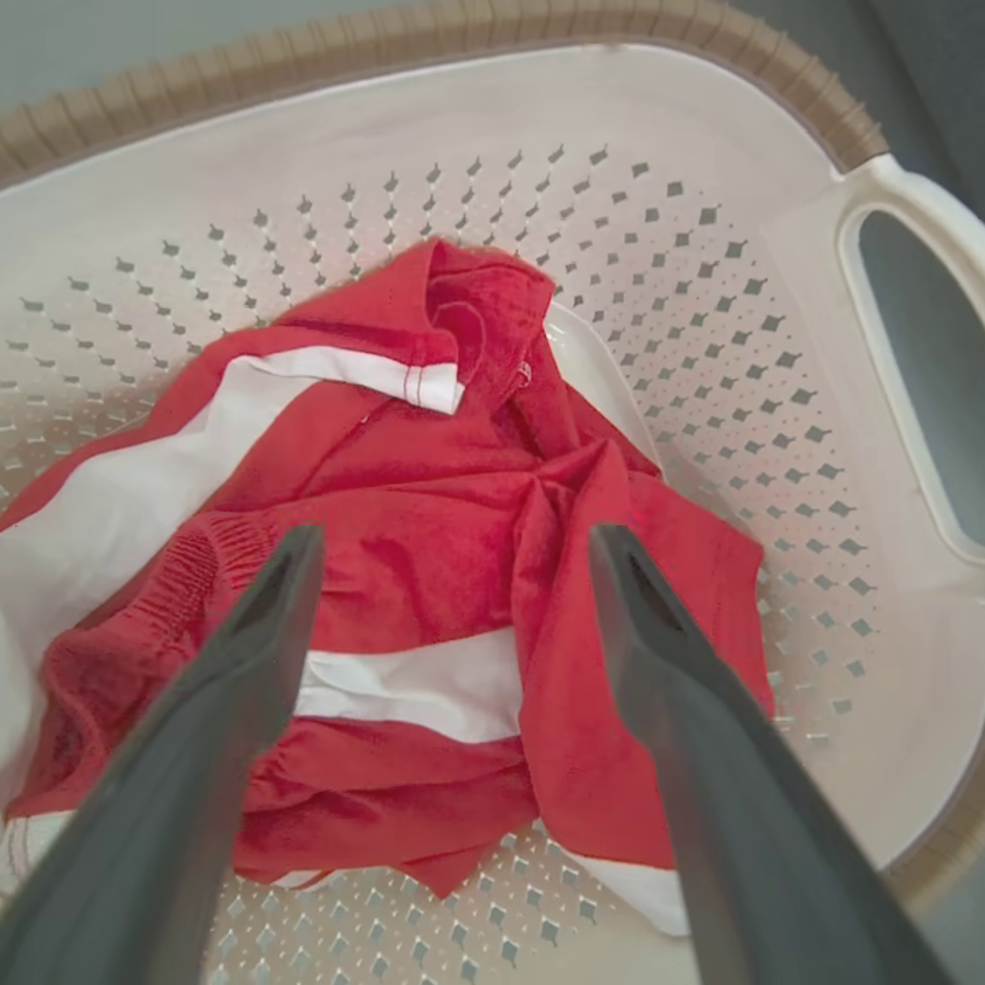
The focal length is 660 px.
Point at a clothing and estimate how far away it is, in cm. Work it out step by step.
Pixel: (376, 419)
Edges: (362, 864), (368, 276)
Span in pixels = √((368 − 362)² + (864 − 276)²) = 588 px
Actual span ≈ 20.1 cm
Distance from the camera = focal length × actual span / span in pixels = 660 × 20.1 / 588 = 22.6 cm
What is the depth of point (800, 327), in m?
0.185
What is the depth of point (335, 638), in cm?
20.9
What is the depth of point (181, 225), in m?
0.192
